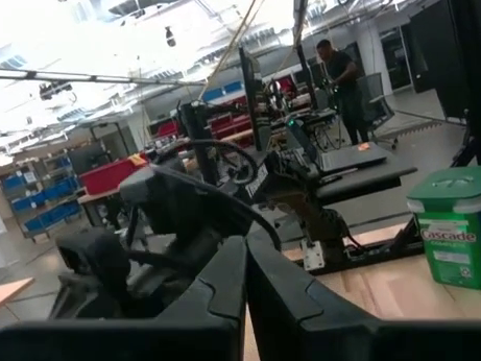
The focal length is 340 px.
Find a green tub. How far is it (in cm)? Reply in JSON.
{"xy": [462, 225], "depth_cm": 59.1}
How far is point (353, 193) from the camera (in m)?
1.281
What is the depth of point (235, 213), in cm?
38.0
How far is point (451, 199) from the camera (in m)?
0.588
